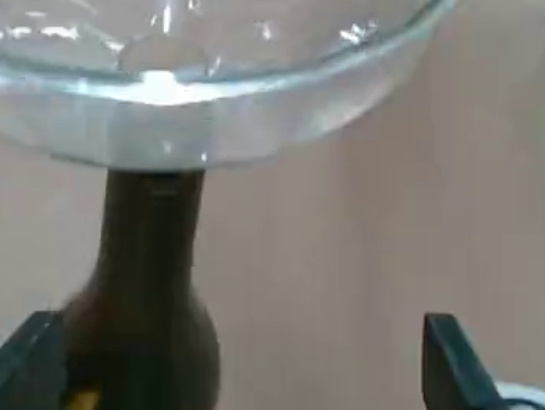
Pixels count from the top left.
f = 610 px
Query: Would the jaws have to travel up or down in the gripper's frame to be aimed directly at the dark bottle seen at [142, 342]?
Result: down
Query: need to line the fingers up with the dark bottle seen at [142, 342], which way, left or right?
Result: left
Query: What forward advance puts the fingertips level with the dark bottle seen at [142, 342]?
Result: about 71 millimeters
